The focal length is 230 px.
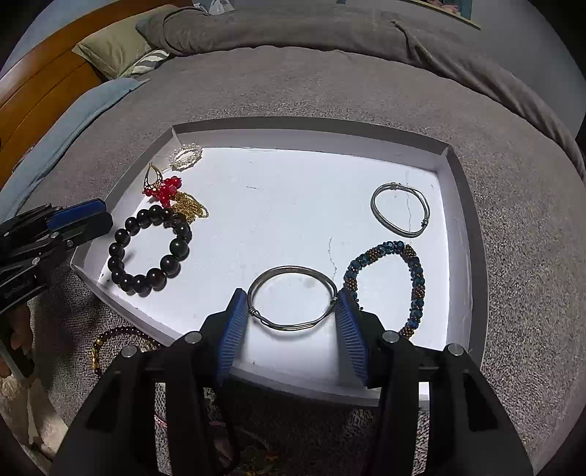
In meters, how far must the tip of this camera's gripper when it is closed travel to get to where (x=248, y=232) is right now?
0.06

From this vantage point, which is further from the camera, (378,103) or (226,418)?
(378,103)

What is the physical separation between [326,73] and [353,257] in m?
0.38

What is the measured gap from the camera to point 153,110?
0.33 metres

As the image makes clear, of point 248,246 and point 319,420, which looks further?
point 248,246

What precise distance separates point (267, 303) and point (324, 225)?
66 mm

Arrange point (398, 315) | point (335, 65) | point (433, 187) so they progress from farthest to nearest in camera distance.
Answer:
point (335, 65)
point (433, 187)
point (398, 315)

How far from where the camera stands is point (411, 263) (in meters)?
0.13

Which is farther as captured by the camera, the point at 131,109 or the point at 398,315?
the point at 131,109

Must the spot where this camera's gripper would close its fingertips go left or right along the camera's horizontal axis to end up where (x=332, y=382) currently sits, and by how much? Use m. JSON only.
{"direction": "right", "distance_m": 0.022}

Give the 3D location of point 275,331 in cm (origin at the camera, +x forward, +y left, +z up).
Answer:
(12.1, 0.8, -5.2)

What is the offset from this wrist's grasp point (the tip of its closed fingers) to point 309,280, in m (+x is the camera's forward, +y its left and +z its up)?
(0.007, -0.011, 0.012)

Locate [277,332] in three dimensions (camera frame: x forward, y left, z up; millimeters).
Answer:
(121, 7, -52)

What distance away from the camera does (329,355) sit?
4.37 inches

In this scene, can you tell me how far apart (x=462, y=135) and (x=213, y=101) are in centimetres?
38.1

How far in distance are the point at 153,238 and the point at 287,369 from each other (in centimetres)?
14.9

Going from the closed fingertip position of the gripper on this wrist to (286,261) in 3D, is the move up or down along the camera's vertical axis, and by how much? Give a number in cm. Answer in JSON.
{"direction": "up", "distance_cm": 2.3}

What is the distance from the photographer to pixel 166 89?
15.64 inches

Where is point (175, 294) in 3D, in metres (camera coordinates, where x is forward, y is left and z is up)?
(0.139, 0.080, -0.038)

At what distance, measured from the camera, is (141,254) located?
0.16 metres

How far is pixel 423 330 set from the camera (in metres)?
0.11

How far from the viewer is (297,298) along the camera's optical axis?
131 millimetres

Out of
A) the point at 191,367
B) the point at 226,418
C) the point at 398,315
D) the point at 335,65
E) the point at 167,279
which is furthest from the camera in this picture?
the point at 335,65

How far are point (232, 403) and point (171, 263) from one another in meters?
0.10

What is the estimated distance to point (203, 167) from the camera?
21.0 centimetres

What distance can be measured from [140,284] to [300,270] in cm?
11.6

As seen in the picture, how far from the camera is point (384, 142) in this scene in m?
0.17
